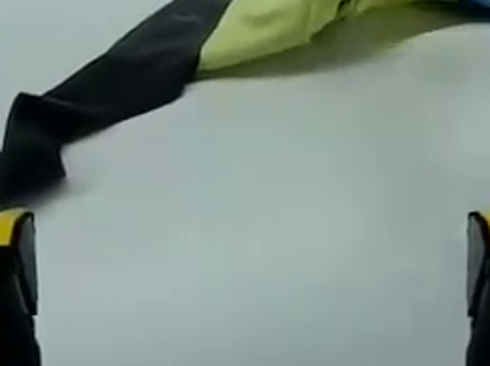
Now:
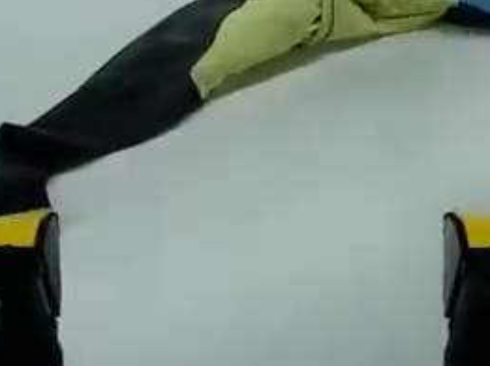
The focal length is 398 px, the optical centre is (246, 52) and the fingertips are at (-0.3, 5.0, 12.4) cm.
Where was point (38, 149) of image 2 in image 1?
[53, 118]
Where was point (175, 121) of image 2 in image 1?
[185, 94]
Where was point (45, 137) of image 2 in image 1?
[60, 107]
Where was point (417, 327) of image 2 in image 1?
[419, 317]
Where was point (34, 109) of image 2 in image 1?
[50, 82]
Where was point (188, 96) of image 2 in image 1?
[198, 71]
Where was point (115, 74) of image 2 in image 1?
[128, 48]
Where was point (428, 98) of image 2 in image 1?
[430, 82]
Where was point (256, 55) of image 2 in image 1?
[263, 35]
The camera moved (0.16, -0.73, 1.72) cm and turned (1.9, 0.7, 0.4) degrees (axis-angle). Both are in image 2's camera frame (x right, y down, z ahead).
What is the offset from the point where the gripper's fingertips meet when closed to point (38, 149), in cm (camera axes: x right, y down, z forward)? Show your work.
Same point in image 1: (53, 118)
Lens distortion: too large to triangulate
Estimated depth ≈ 24.3 cm
Right of the camera ≈ -14.5 cm
Down from the camera ≈ 6.7 cm
From the fingertips = (right, down, depth) - fingertips = (-14.5, 6.7, 24.3) - (-0.3, 5.0, 12.4) = (-14.2, 1.7, 11.9) cm
Between the fingers? no
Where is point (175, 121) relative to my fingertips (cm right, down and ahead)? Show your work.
Same point in image 1: (185, 94)
Lens distortion: small
Without the rotation = (185, 94) rotated by (-1.9, -0.7, -0.4) degrees = (180, 108)
Disparity in y = 108 - 121 = -13 px
Pixels from centre = 108 - 52 = 56 px
Depth = (focal length × move down - pixels from centre × move ahead) / disparity = (398 × (-0.73) - 56 × 1.72) / (-13) = (-290.54 - 96.32) / (-13) = -386.86 / (-13) = 29.8 cm
Right of the camera ≈ -5.5 cm
Down from the camera ≈ 5.3 cm
From the fingertips = (right, down, depth) - fingertips = (-5.5, 5.3, 29.8) - (-0.3, 5.0, 12.4) = (-5.2, 0.3, 17.4) cm
Between the fingers? no
